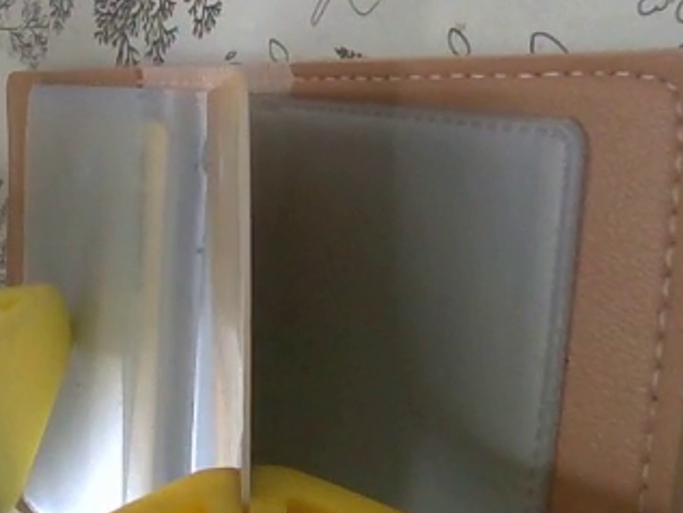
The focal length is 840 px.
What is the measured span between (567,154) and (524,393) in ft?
0.09

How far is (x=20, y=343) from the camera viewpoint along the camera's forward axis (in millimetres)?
146

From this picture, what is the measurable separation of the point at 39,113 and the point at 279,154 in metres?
0.07

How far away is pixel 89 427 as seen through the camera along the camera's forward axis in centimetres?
16.4

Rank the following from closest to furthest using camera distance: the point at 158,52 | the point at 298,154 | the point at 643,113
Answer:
the point at 643,113 → the point at 298,154 → the point at 158,52

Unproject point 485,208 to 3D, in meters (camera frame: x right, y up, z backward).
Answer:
(0.016, 0.006, -0.098)

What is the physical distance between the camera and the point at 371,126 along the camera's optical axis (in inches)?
4.31

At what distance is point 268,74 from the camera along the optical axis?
0.12 metres

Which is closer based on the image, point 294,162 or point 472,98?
point 472,98

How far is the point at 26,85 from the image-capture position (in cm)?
19.0

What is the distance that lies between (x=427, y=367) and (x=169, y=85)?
0.07 metres

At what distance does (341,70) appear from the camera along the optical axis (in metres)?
0.11

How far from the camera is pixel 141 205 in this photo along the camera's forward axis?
0.15 m

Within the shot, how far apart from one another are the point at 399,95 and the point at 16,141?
0.12 m

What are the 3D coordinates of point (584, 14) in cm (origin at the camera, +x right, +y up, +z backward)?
(2.7, 2.7, -9.4)

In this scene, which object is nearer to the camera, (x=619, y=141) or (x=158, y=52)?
(x=619, y=141)

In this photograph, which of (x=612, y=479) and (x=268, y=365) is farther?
(x=268, y=365)

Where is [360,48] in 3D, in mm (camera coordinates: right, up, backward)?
(3, 29, -118)

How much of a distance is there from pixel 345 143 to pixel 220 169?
0.066ft

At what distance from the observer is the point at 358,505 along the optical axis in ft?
0.27

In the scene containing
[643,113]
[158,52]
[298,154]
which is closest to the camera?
[643,113]

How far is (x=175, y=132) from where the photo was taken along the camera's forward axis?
0.454ft

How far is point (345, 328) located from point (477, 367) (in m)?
0.02
